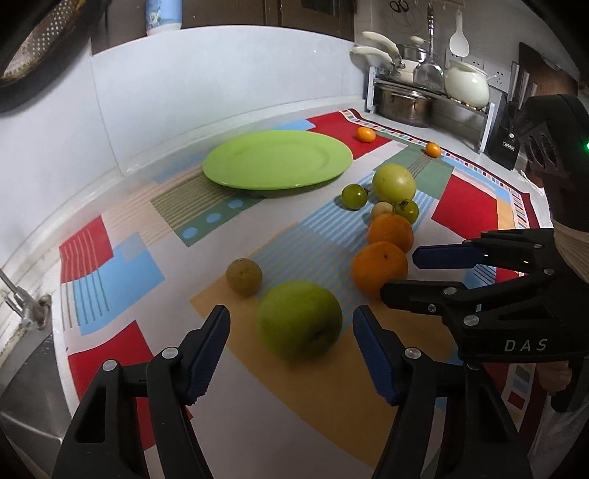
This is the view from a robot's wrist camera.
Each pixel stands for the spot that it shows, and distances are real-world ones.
Q: distance between point (299, 91) and point (129, 339)?
Answer: 54.0cm
How far does point (435, 195) lie from the point of view of this shot?
Answer: 26.5cm
Tell me the distance from the camera to point (255, 238).
Answer: 21.1cm
I'm wondering how far point (435, 195) is from point (461, 296).
Answer: 24.1cm
Looking at this photo, what's the depth of point (461, 296)?
Answer: 8.2cm
Which one's further back, point (129, 339) or point (299, 91)?
Answer: point (299, 91)
Guess how far point (222, 364) is from the lens.
Answer: 13.0cm
